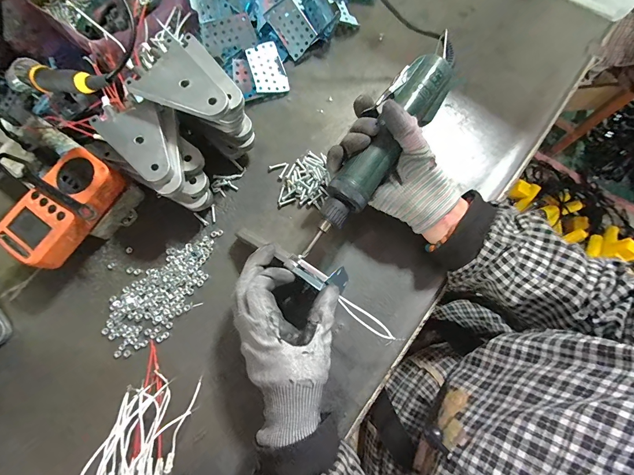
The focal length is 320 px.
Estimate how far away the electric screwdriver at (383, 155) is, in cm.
33.4
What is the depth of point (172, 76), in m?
0.317
